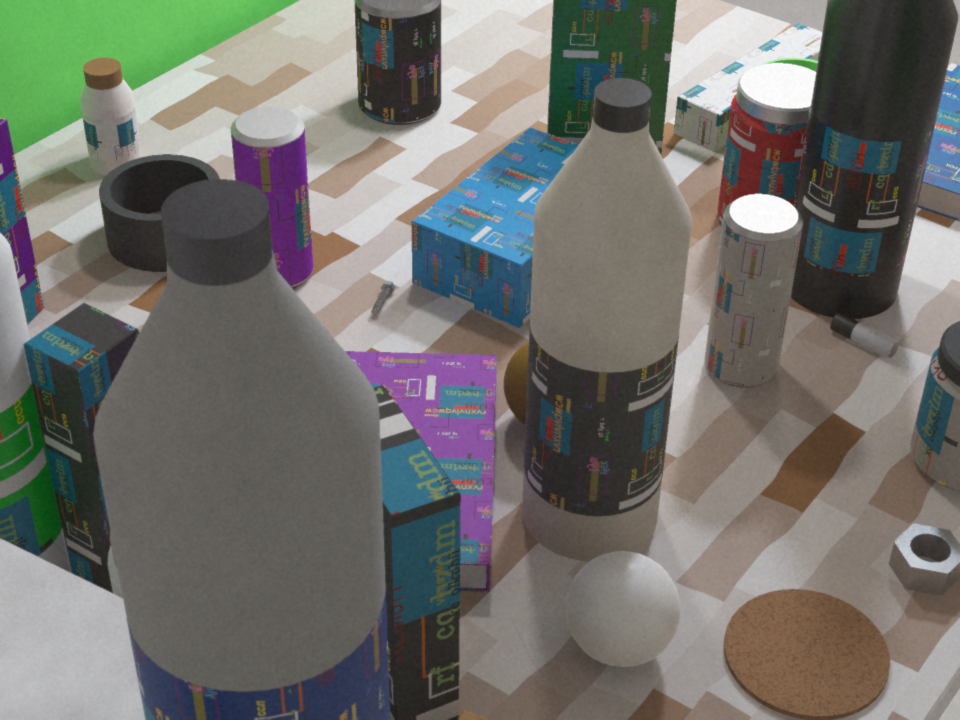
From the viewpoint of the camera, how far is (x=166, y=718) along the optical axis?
544 millimetres

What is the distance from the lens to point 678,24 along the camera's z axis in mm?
1573

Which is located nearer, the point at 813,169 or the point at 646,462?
the point at 646,462

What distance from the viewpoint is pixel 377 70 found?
4.554 feet

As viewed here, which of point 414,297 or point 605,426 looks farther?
point 414,297

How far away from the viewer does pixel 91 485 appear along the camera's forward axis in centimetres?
93.0

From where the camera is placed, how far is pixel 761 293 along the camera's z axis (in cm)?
109.5

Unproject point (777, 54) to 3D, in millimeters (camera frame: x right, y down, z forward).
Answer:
(266, -274, 1452)

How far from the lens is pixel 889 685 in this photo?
3.106 ft

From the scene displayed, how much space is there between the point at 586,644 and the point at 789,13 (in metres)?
2.234

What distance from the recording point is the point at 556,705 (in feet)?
3.058

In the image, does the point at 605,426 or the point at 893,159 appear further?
the point at 893,159

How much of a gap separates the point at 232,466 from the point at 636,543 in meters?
0.588

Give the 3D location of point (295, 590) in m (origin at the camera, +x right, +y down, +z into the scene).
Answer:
(-0.056, 0.070, 0.495)

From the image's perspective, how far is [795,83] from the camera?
1239mm

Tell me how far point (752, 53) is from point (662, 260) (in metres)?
0.629

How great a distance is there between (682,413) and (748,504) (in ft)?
0.315
